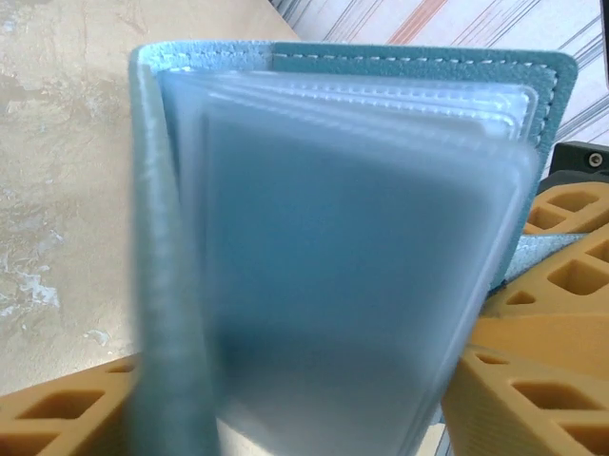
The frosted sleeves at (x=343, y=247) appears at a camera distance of 7.5 cm.
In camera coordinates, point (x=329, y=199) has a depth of 7.2 cm.
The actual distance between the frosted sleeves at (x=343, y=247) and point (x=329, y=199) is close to 1.0 cm.
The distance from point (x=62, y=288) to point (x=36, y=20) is 27.7 cm.
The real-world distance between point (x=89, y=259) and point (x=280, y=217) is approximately 23.7 cm.
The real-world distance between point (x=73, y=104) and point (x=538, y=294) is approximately 36.9 cm.
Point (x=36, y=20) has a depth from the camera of 35.0 cm.
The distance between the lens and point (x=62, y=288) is 24.3 cm.
